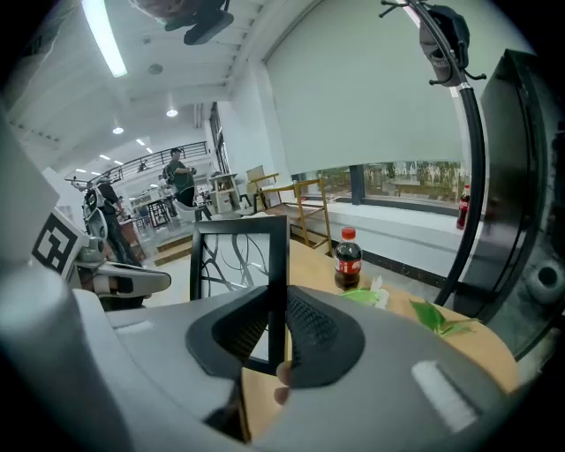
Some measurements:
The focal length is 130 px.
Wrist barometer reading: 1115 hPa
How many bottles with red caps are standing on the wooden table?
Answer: There is one bottle with a red cap on the table.
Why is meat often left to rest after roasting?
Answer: Resting lets the juices settle back through the meat so that it stays moist when cut.
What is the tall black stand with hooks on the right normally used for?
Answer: It is normally used for hanging up coats, hats and bags.
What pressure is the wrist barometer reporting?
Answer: The wrist barometer is reporting 1115 hPa.
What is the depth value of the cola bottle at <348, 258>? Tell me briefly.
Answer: Maybe 0.24 m.
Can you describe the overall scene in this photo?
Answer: This is a wide fisheye view of a bright indoor workspace with white walls and ceiling lights. A gripper reaches over a wooden table holding a drink, some green leaves and a black rectangular frame. People and furniture are visible in the background, and a large window blind is partly lowered.
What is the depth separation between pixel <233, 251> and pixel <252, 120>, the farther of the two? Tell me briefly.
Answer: Depth difference is 1.51 m.
